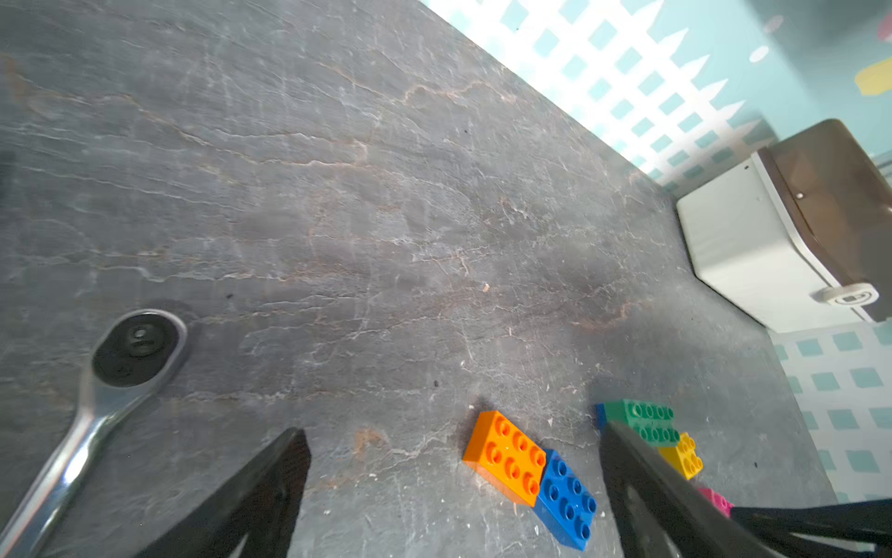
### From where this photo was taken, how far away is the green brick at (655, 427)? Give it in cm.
25.2

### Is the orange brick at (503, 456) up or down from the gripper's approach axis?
down

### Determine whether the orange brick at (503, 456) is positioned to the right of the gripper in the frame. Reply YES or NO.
YES.

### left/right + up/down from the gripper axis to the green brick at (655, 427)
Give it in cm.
right by 16.6, down by 13.1

